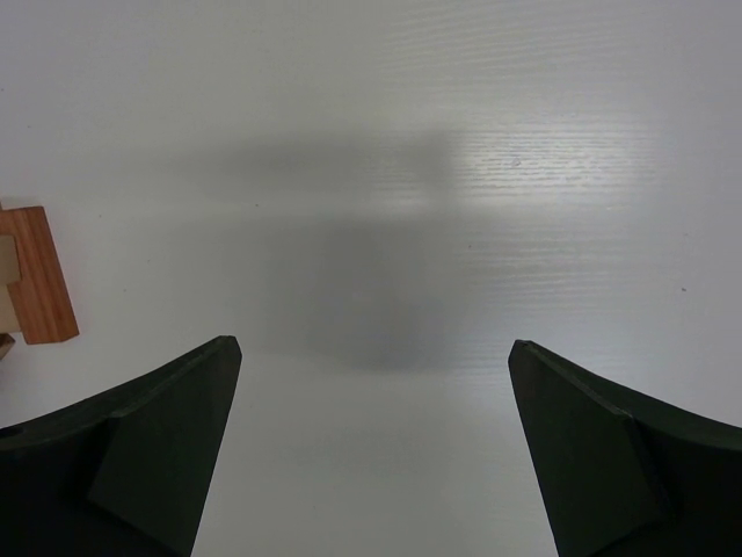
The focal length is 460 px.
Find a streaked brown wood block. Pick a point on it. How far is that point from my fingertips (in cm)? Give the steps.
Where the fingertips would meet: at (370, 350), depth ≈ 14.9 cm
Streaked brown wood block: at (39, 296), depth ≈ 29.1 cm
Forward = object depth - fingertip depth = 29.1 - 14.9 = 14.2 cm
Right of the fingertips ≈ -21.6 cm
Down from the fingertips ≈ -1.4 cm
Total distance = √(forward² + right² + down²) = √(14.2² + (-21.6)² + (-1.4)²) = 25.9 cm
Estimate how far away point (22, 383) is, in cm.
32.5
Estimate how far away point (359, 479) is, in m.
0.311
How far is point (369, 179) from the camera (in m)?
0.263
